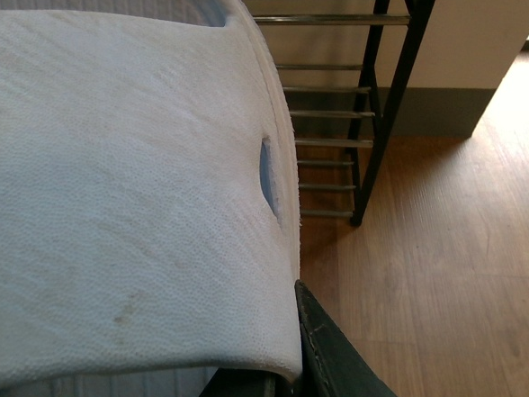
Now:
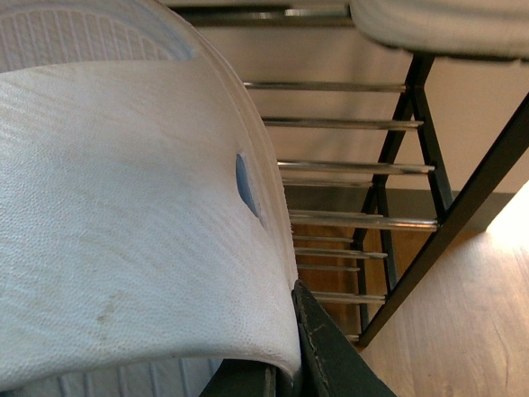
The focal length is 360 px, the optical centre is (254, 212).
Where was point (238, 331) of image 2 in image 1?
moved
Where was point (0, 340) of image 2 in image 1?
moved
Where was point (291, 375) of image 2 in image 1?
on the gripper
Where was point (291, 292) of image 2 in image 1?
on the gripper
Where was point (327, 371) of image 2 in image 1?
on the gripper
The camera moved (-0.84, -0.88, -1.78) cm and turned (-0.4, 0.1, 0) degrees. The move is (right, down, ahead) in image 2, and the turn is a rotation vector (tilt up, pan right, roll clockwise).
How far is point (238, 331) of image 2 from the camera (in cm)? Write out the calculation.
Match in image 1: it moved, so can't triangulate
Depth ≈ 6.2 cm
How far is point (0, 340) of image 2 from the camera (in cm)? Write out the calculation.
Match in image 1: it moved, so can't triangulate
Depth ≈ 5.3 cm
